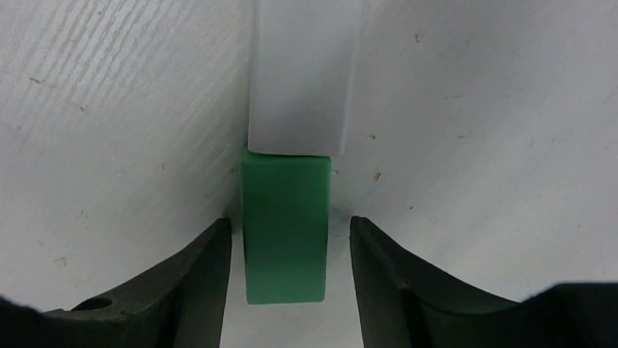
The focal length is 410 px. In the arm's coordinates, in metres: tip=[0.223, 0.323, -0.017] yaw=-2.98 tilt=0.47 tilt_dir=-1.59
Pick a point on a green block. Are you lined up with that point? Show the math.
Green block: at (286, 228)
Spot straight below the gripper: (293, 215)
Error right in the image ≈ -0.004 m
Error up in the image ≈ 0.002 m
Image right, in the arm's axes = (cos(yaw), sin(yaw)) = (cos(-2.98), sin(-2.98)) = (-0.987, -0.161)
Image up, in the arm's axes = (-sin(yaw), cos(yaw)) = (0.161, -0.987)
Move = error right × image right + error up × image up = -0.004 × (-0.987, -0.161) + 0.002 × (0.161, -0.987) = (0.004, -0.001) m
Target = tip + move = (0.223, 0.323) + (0.004, -0.001) = (0.227, 0.322) m
Length of the move = √(0.004² + (-0.001)²) = 0.004 m
Lined up (within 0.02 m)? 0.004 < 0.02, so yes
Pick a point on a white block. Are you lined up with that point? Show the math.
White block: at (303, 47)
Spot straight below the gripper: (293, 215)
Error right in the image ≈ 0.003 m
Error up in the image ≈ 0.060 m
Image right, in the arm's axes = (cos(yaw), sin(yaw)) = (cos(-2.98), sin(-2.98)) = (-0.987, -0.161)
Image up, in the arm's axes = (-sin(yaw), cos(yaw)) = (0.161, -0.987)
Move = error right × image right + error up × image up = 0.003 × (-0.987, -0.161) + 0.060 × (0.161, -0.987) = (0.007, -0.060) m
Target = tip + move = (0.223, 0.323) + (0.007, -0.060) = (0.230, 0.263) m
Length of the move = √(0.007² + (-0.060)²) = 0.060 m
Lined up (within 0.02 m)? 0.060 ≥ 0.02, so no
